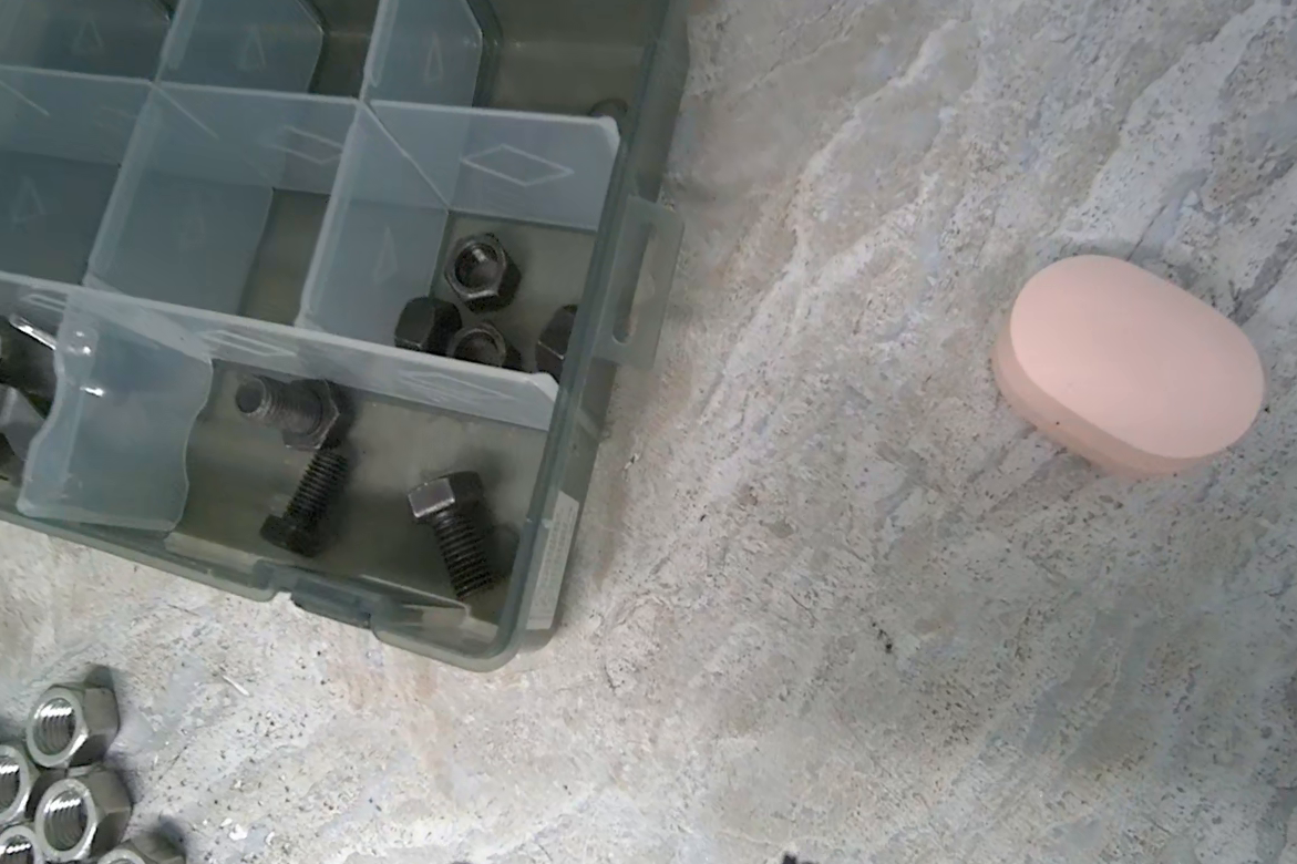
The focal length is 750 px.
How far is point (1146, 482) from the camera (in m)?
0.20
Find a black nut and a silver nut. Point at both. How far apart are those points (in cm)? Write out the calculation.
Black nut: at (430, 320), depth ≈ 23.1 cm
Silver nut: at (74, 708), depth ≈ 24.2 cm
Offset in the image plane ≈ 16.5 cm
Depth offset = 24.2 − 23.1 = 1.1 cm
Straight-line distance = √(offset in the image plane² + depth offset²) = √(16.5² + 1.1²) = 16.5 cm
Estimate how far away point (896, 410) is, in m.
0.22
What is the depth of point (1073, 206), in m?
0.22
